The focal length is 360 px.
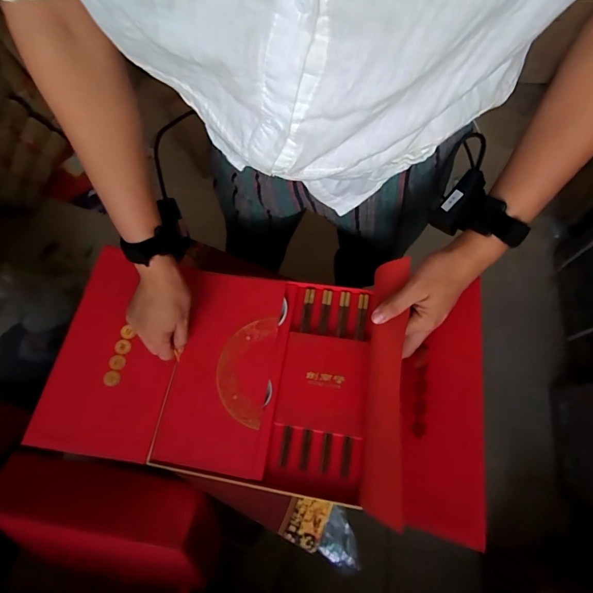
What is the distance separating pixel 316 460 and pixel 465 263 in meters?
0.31

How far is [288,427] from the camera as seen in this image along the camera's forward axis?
0.49 meters

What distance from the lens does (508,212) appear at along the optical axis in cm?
34.8

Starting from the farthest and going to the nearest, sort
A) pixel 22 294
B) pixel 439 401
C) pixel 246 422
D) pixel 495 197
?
pixel 22 294 → pixel 246 422 → pixel 439 401 → pixel 495 197

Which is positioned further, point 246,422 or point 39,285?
point 39,285

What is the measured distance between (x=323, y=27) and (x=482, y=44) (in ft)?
0.30

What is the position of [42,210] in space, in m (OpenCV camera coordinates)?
(-1.049, -0.355, 1.502)

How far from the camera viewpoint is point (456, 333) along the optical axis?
40.7 centimetres

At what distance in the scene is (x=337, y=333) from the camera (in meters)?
0.53

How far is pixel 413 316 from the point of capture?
397 mm

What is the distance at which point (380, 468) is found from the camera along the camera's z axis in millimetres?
383

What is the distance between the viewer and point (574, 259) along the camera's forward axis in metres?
1.21

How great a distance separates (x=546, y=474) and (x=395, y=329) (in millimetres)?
1130

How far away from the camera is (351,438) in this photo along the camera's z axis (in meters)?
0.48

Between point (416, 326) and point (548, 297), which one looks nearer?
point (416, 326)

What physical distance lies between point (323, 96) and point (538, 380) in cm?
138.6

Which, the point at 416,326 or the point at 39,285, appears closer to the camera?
the point at 416,326

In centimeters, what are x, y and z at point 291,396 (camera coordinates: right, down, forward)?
(-0.7, 13.8, 50.2)

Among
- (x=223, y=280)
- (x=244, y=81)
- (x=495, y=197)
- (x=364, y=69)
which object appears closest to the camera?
(x=364, y=69)

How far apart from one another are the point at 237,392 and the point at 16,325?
86.8cm

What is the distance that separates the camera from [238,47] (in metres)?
0.21

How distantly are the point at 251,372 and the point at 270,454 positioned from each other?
11.0cm

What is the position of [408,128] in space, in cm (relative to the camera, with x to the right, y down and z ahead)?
(8.0, -12.0, 26.1)
